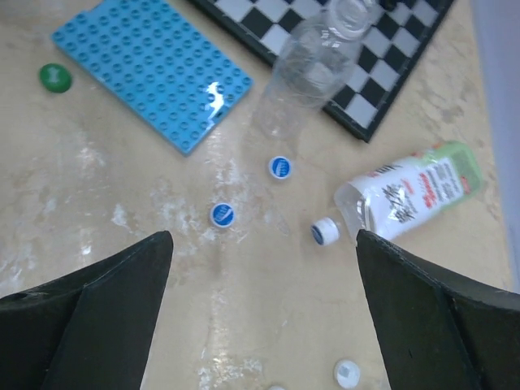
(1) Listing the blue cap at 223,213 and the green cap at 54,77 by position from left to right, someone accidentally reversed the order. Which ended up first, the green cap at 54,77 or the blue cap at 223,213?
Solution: The blue cap.
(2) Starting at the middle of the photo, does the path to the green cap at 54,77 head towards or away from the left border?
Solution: Towards.
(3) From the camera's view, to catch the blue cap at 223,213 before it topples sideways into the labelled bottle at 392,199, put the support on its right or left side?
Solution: Right.
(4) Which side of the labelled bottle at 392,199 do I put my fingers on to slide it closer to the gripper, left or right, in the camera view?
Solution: Right.
